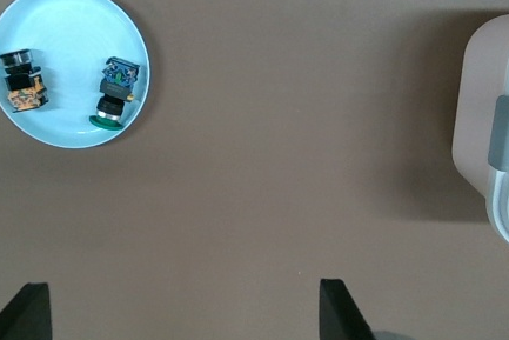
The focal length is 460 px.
[request] Viewed from the camera, which direction does the green-capped switch at 116,92 move if it trades places with the orange switch at 22,80: right or left?
[reply] left
[request] Which direction should a lid resting on the green-capped switch at 116,92 be shifted in the image to cover the orange switch at 22,80 instead, right or left?
[reply] left
[request] In a left-to-right mirrored copy of this picture, which half holds the part of the pale blue plate at 71,17: left or right?
[reply] right
[request] Suppose you stand behind the camera facing the same way. Which shoulder, right or left, is the pale blue plate at 71,17 farther from?
[reply] right
